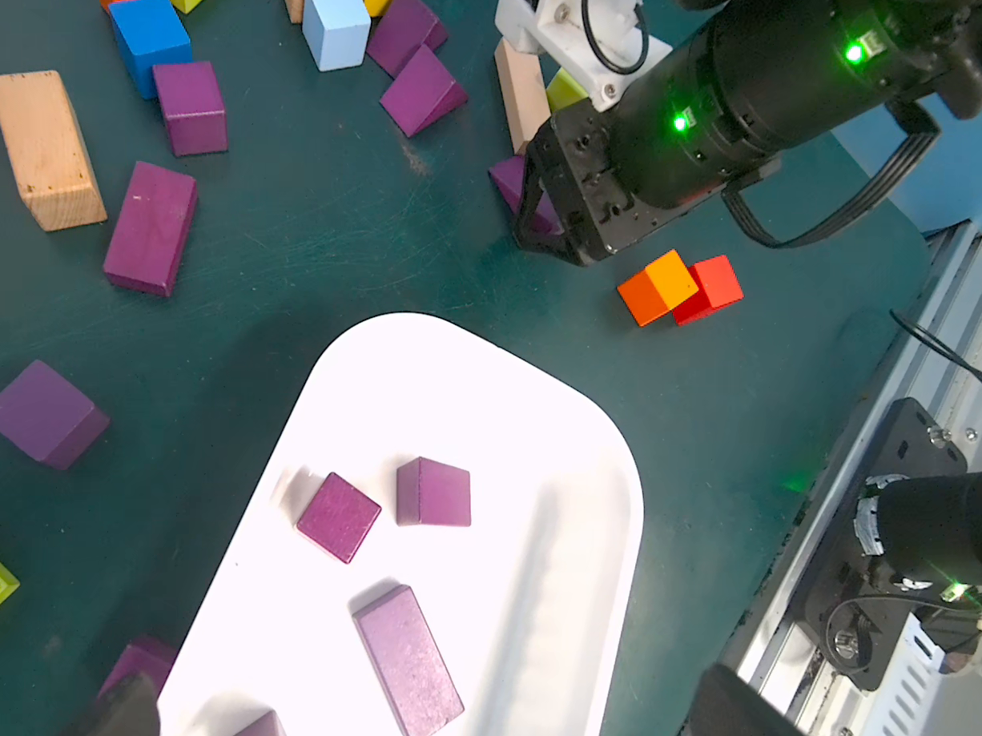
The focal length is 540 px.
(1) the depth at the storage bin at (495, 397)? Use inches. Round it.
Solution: Approximately 11 inches
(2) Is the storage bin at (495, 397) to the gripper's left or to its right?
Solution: Right
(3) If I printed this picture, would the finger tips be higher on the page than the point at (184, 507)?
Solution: No
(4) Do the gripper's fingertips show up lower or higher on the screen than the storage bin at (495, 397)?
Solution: Lower
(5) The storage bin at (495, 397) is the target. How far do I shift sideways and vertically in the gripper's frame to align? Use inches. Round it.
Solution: Right by 1 inch, down by 2 inches
